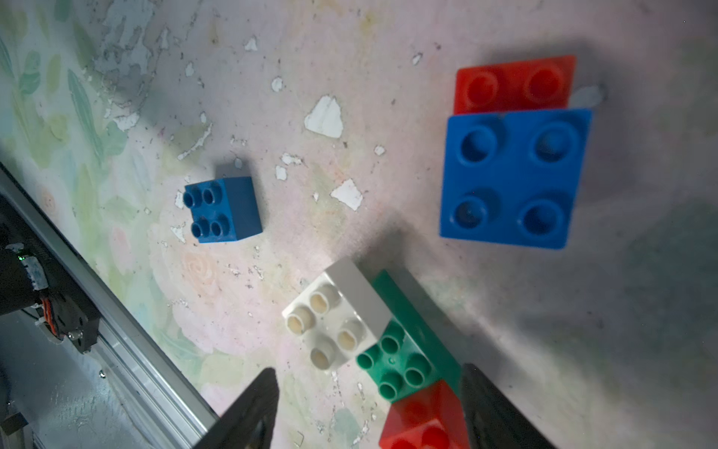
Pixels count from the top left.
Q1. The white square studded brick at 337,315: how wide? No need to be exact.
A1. 0.04 metres

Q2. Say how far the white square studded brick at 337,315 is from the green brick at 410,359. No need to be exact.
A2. 0.04 metres

